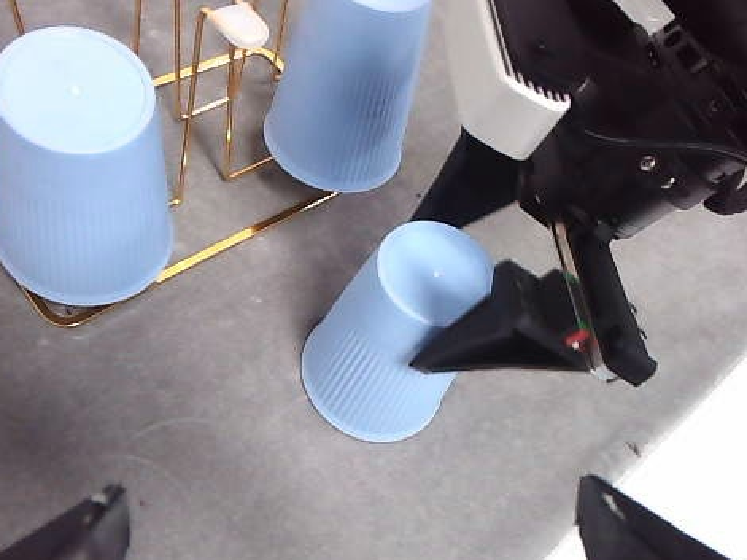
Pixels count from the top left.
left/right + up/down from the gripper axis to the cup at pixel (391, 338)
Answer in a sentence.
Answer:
To center the cup at pixel (391, 338) on the tool axis, the gripper moves 1.5 cm to the right and 4.3 cm down.
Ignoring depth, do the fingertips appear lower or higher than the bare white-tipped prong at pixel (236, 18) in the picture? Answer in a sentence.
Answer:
In the picture, the fingertips appear lower than the bare white-tipped prong at pixel (236, 18).
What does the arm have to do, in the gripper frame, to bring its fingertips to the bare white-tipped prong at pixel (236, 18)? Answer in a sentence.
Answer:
It's 5.2 cm to the left, 8.7 cm up and 23.1 cm forward.
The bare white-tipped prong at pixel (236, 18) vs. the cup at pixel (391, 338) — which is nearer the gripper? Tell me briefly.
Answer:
the cup
